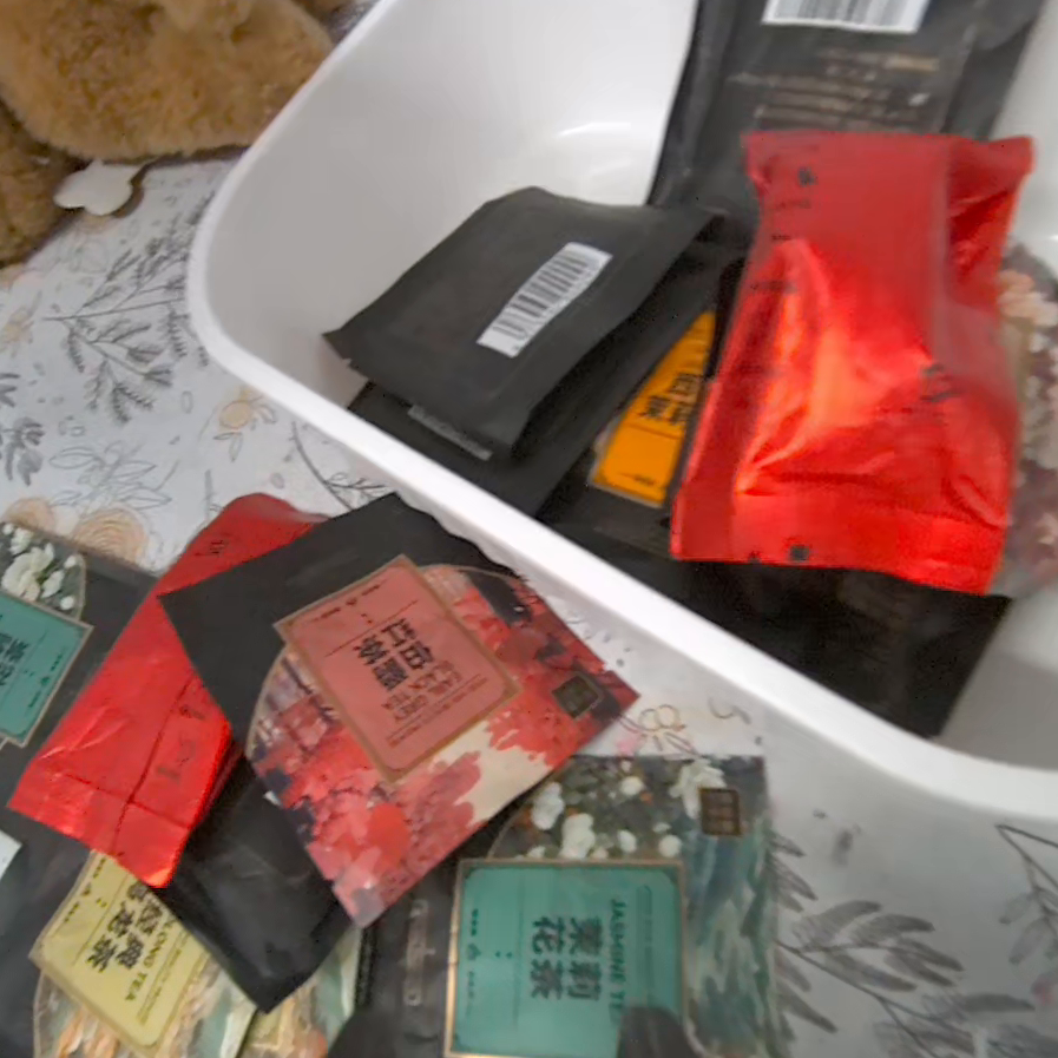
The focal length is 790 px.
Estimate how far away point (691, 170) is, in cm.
20.2
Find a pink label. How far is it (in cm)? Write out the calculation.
Position in the image: (411, 681)
Edge pixels: (333, 705), (455, 616)
Size in pixels = √((455 − 333)² + (705 − 616)²) = 151 px
Real size ≈ 3.5 cm
Distance = focal length × real size / size in pixels = 790 × 3.5 / 151 = 18.3 cm
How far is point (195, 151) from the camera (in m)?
0.341
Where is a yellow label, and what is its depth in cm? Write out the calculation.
Position in the image: (638, 460)
Edge pixels: (625, 495), (694, 322)
Size in pixels = √((694 − 625)² + (495 − 322)²) = 186 px
Real size ≈ 4.3 cm
Distance = focal length × real size / size in pixels = 790 × 4.3 / 186 = 18.3 cm
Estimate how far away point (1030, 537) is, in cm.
14.4
